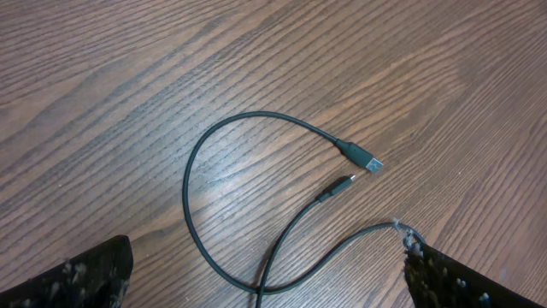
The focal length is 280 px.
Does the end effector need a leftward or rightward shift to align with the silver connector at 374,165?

right

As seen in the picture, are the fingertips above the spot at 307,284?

yes

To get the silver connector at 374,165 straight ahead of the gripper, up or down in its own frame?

down

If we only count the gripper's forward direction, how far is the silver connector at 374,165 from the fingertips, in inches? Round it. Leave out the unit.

6

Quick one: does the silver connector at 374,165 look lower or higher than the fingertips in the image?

higher

